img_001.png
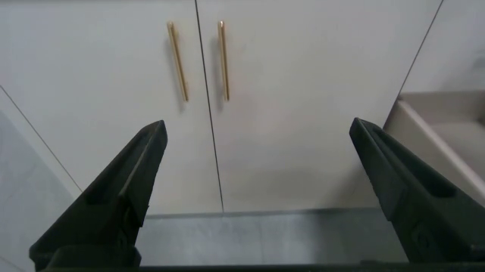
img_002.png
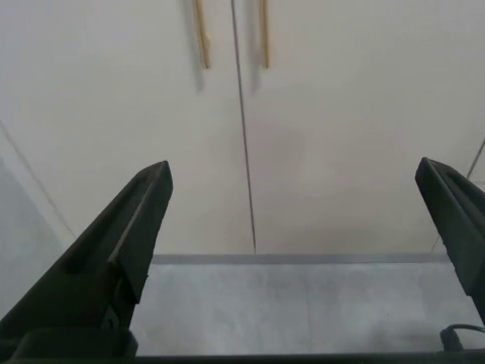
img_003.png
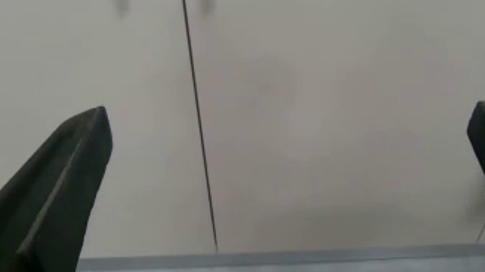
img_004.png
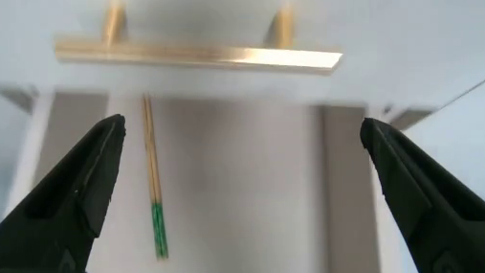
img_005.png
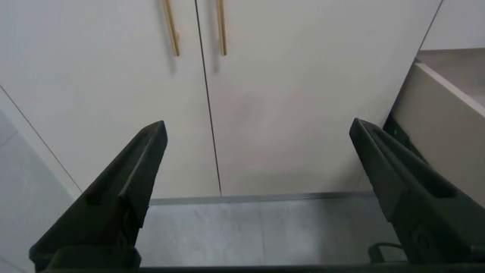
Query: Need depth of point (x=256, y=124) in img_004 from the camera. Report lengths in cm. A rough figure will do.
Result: 44 centimetres.
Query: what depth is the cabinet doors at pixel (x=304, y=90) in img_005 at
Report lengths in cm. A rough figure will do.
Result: 47 centimetres.
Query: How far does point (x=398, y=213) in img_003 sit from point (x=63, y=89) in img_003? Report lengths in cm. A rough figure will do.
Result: 45 centimetres.
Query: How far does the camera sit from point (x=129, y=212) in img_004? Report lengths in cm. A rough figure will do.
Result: 40 centimetres.
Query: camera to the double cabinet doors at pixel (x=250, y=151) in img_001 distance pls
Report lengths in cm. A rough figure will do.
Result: 58 centimetres.
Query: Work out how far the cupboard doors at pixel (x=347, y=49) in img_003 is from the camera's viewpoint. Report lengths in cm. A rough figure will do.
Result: 47 centimetres.
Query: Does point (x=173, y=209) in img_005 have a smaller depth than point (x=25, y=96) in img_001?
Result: No.
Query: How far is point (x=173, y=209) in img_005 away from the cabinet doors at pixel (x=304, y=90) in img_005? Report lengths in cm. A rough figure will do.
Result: 55 centimetres.
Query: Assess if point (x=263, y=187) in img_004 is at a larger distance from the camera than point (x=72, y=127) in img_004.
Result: Yes.
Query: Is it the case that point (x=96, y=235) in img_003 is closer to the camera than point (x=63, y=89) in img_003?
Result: No.
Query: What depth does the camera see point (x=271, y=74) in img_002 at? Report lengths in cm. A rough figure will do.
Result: 45 centimetres.
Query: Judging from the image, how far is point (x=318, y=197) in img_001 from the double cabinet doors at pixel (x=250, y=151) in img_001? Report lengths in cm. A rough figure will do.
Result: 28 centimetres.
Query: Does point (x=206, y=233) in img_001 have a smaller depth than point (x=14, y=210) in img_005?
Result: No.
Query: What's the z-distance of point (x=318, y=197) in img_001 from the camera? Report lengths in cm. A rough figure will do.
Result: 72 centimetres.
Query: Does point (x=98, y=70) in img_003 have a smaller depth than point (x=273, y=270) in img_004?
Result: No.
